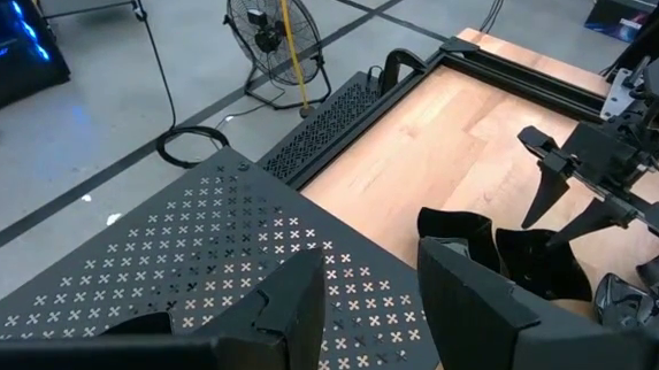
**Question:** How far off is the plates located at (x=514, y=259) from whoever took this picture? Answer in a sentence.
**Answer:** It's about 16.7 inches away.

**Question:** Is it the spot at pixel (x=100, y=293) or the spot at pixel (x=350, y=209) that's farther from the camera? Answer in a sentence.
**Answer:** I think the spot at pixel (x=350, y=209).

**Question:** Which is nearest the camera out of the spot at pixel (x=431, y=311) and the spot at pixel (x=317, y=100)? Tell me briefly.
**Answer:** Going with the spot at pixel (x=431, y=311).

